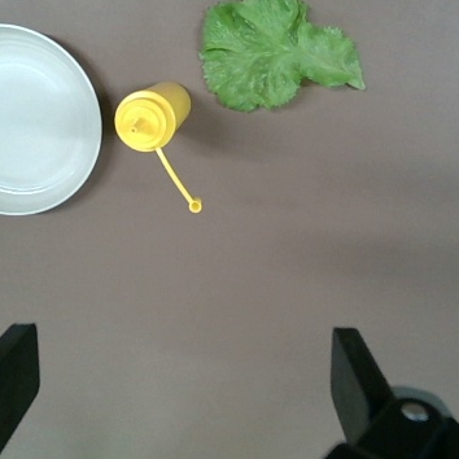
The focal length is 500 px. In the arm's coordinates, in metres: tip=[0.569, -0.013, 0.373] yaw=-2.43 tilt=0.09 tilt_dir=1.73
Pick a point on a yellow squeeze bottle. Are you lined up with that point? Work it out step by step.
Yellow squeeze bottle: pixel (151, 114)
Going straight down, the gripper lands at: (225, 144)
Offset right in the image ≈ -0.051 m
Offset up in the image ≈ 0.049 m
Image right, in the arm's axes = (cos(yaw), sin(yaw)) = (cos(-2.43), sin(-2.43)) = (-0.757, -0.653)
Image up, in the arm's axes = (-sin(yaw), cos(yaw)) = (0.653, -0.757)
Move = offset right × image right + offset up × image up = -0.051 × (-0.757, -0.653) + 0.049 × (0.653, -0.757) = (0.071, -0.004) m
Goal = tip + move = (0.569, -0.013) + (0.071, -0.004) = (0.640, -0.017) m
Length of the move = √(0.071² + (-0.004)²) = 0.071 m
Lined up (within 0.02 m)? 0.071 ≥ 0.02, so no
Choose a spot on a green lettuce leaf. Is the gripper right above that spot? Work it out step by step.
Green lettuce leaf: pixel (261, 44)
Going straight down, the gripper lands at: (225, 144)
Offset right in the image ≈ 0.036 m
Offset up in the image ≈ 0.103 m
Image right, in the arm's axes = (cos(yaw), sin(yaw)) = (cos(-2.43), sin(-2.43)) = (-0.757, -0.653)
Image up, in the arm's axes = (-sin(yaw), cos(yaw)) = (0.653, -0.757)
Move = offset right × image right + offset up × image up = 0.036 × (-0.757, -0.653) + 0.103 × (0.653, -0.757) = (0.040, -0.101) m
Goal = tip + move = (0.569, -0.013) + (0.040, -0.101) = (0.609, -0.114) m
Length of the move = √(0.040² + (-0.101)²) = 0.109 m
Lined up (within 0.02 m)? 0.109 ≥ 0.02, so no
